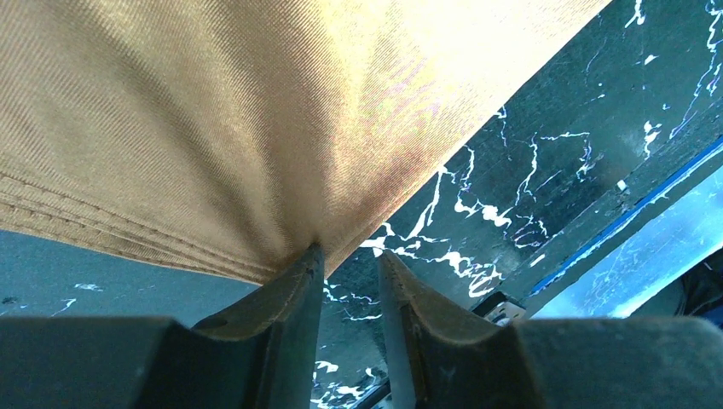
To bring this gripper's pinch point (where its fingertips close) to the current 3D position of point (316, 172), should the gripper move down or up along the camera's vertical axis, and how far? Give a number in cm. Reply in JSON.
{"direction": "up", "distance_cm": 2.9}

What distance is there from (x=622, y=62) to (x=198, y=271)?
0.631 feet

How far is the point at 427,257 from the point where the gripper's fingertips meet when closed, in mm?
62

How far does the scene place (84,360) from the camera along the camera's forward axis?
31mm

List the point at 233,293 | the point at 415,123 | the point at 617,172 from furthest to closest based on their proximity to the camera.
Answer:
the point at 617,172
the point at 233,293
the point at 415,123

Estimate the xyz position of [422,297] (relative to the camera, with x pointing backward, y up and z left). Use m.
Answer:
(-0.091, -0.022, -0.017)

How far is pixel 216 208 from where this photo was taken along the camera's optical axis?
4.38 inches

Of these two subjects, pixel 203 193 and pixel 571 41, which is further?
pixel 571 41

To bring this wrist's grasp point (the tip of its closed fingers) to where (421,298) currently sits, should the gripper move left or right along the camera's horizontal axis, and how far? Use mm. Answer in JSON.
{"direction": "right", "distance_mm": 19}

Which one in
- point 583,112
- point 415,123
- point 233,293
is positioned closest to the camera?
point 415,123

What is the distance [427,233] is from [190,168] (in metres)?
0.115

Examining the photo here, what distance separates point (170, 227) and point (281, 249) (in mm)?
40

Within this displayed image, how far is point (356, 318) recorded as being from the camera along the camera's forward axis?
0.206 metres

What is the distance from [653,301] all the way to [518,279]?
2.518 ft

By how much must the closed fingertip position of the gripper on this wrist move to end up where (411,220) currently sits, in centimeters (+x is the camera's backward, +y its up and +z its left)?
(-1.7, 1.2, -2.8)

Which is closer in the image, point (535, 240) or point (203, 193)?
point (203, 193)

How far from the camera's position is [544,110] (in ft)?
0.511

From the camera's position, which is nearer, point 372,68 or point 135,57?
point 135,57

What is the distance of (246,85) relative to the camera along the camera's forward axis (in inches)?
3.59

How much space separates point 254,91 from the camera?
93mm

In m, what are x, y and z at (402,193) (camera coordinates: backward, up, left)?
(-0.147, 0.006, -0.019)

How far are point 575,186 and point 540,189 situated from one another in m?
0.033

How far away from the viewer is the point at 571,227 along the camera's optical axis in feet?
0.853

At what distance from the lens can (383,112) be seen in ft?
0.377

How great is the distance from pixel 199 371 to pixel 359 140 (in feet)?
0.294

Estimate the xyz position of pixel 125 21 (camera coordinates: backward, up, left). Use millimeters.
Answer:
(-73, 37, 46)

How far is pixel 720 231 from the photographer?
1.719 feet
